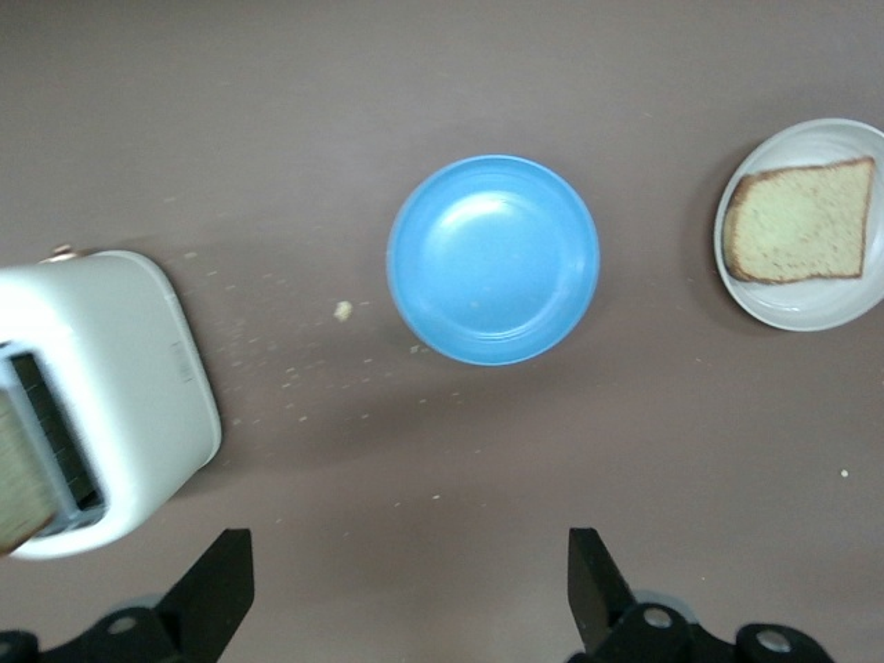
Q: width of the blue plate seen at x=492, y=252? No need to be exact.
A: 0.20 m
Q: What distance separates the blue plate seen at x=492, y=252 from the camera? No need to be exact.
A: 0.52 m
